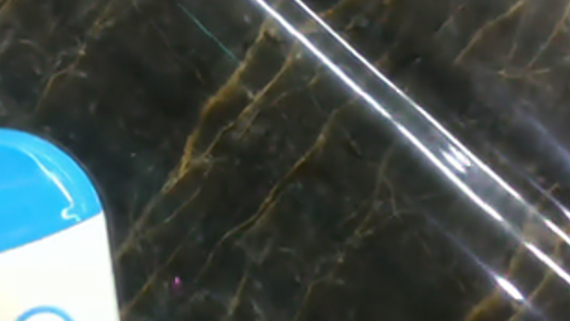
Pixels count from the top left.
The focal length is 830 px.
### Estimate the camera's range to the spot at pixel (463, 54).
~37.5 centimeters

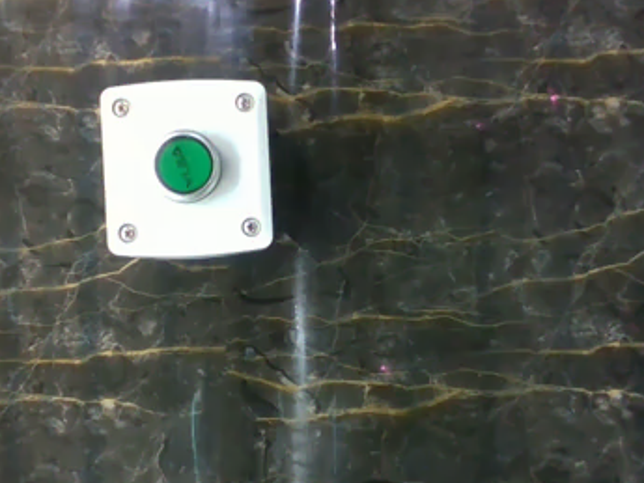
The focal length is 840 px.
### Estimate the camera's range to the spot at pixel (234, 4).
~42.2 centimeters

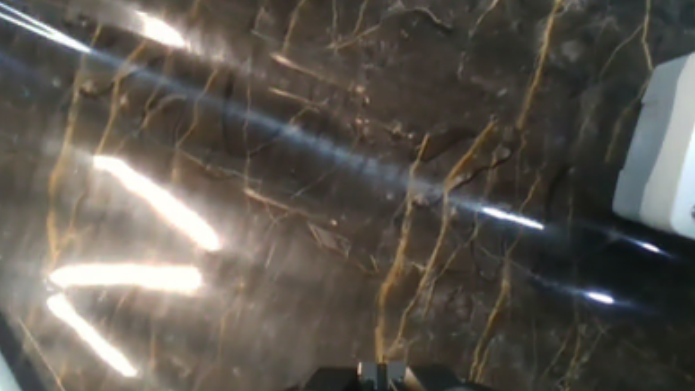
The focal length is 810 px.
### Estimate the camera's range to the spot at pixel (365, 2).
~34.1 centimeters

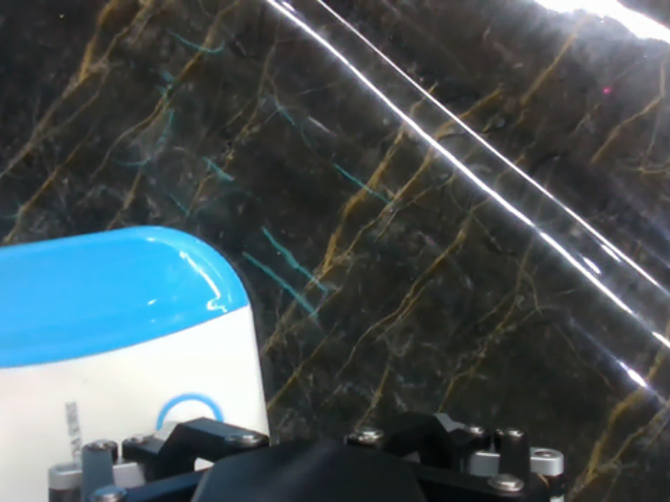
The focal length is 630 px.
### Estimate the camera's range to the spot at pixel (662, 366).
~28.1 centimeters

